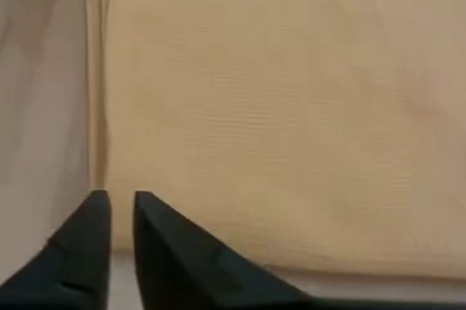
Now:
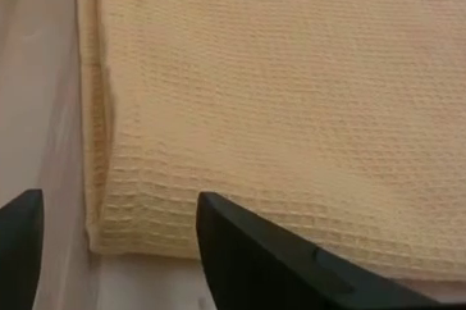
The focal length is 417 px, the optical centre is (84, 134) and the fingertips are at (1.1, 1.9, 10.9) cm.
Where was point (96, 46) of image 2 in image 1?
[101, 90]
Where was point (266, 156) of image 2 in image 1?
[221, 179]
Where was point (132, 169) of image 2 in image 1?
[121, 193]
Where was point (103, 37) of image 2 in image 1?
[106, 83]
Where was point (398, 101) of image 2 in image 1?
[337, 132]
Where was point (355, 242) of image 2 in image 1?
[280, 242]
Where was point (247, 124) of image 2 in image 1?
[209, 154]
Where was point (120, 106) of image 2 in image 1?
[115, 144]
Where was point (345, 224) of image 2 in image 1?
[274, 229]
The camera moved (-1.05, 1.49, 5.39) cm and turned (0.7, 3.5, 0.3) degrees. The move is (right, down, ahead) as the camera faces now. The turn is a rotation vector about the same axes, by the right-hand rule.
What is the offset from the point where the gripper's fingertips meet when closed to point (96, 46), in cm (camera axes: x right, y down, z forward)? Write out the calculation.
Match in image 1: (101, 90)
Lens distortion: small
Corrected for the turn = (101, 90) rotated by (-0.7, -3.5, -0.3) degrees = (75, 95)
Shift in y = 95 − 46 = 49 px
Pixels from centre = 95 − 134 = -39 px
Depth = (focal length × move down − pixels from centre × move ahead) / shift = (417 × 1.49 − (-39) × 5.39) / 49 = (621.33 − (-210.21)) / 49 = 831.54 / 49 = 17.0 cm
Right of the camera = (x − centre x) × depth / focal length = (96 − 84) × 17.0 / 417 = 0.5 cm
Down from the camera = (y − centre y) × depth / focal length = (46 − 134) × 17.0 / 417 = -3.6 cm
From the fingertips = (right, down, depth) − fingertips = (0.5, -3.6, 17.0) − (1.1, 1.9, 10.9) = (-0.6, -5.5, 6.1) cm
Is that point where the fingertips would close? no
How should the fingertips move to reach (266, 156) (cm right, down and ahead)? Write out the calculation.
Match in image 1: (221, 179)
Lens distortion: small
Corrected for the turn = (221, 179) rotated by (-0.7, -3.5, -0.3) degrees = (194, 183)
Shift in x = 194 − 266 = -72 px
Pixels from centre = 194 − 84 = 110 px
Depth = (focal length × move right − pixels from centre × move ahead) / shift = (417 × (-1.05) − 110 × 5.39) / (-72) = (-437.85 − 592.9) / (-72) = -1030.75 / (-72) = 14.3 cm
Right of the camera = (x − centre x) × depth / focal length = (266 − 84) × 14.3 / 417 = 6.2 cm
Down from the camera = (y − centre y) × depth / focal length = (156 − 134) × 14.3 / 417 = 0.8 cm
From the fingertips = (right, down, depth) − fingertips = (6.2, 0.8, 14.3) − (1.1, 1.9, 10.9) = (5.1, -1.1, 3.4) cm
Is that point where the fingertips would close? no
